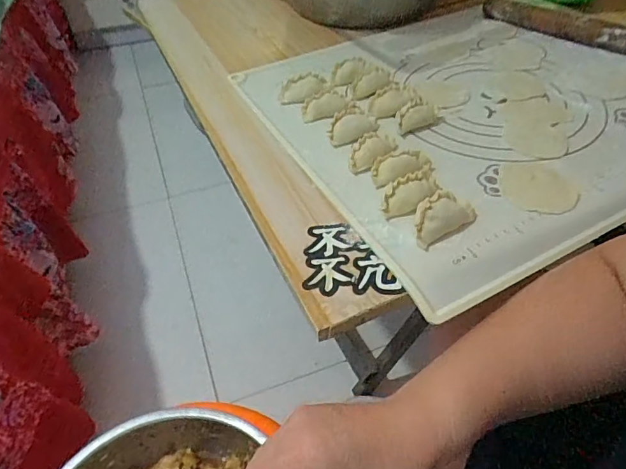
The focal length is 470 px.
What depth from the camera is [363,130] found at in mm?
471

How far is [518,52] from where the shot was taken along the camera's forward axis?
58.8 cm

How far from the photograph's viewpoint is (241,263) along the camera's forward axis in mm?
1057

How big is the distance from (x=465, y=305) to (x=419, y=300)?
34 millimetres

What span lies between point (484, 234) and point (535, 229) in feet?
0.145

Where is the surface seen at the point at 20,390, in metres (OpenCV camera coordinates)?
(-0.364, 0.193, 0.594)

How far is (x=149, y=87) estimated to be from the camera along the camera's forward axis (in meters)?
1.584

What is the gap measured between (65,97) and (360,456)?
130.3 centimetres

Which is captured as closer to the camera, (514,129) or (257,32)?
(514,129)

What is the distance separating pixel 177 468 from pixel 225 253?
0.677m

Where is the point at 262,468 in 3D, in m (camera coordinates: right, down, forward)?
(-0.027, 0.126, 0.254)

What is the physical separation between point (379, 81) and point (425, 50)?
0.121 m

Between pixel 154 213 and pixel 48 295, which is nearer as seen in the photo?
pixel 48 295

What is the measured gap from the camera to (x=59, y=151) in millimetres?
1148

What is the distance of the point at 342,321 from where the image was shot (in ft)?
1.072

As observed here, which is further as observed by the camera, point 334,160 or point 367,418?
point 334,160

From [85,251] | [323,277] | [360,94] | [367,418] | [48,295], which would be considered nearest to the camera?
[367,418]

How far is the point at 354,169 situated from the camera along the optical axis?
430 mm

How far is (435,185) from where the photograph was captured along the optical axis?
1.342 feet

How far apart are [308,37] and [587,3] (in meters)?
0.408

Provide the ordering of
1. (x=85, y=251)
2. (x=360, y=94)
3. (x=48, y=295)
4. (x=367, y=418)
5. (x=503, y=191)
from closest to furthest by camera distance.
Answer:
(x=367, y=418)
(x=503, y=191)
(x=360, y=94)
(x=48, y=295)
(x=85, y=251)

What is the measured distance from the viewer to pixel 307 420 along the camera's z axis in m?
0.268

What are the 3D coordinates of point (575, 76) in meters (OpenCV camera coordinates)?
(0.304, -0.182, 0.535)
